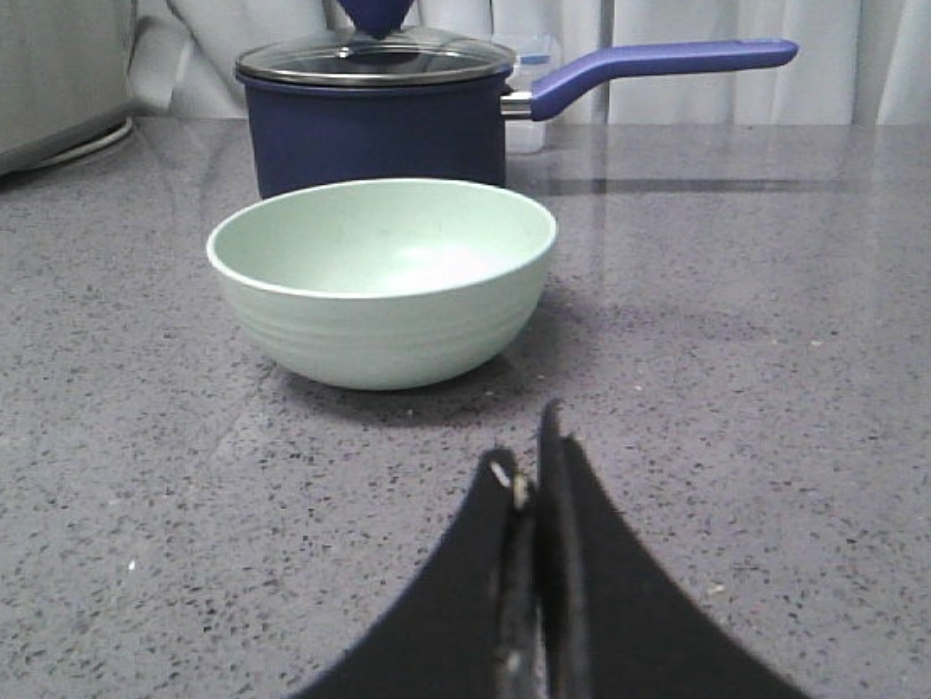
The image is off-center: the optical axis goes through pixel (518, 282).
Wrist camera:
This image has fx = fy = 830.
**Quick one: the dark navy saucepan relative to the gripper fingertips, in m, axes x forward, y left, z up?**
0.332, 0.081, 0.120

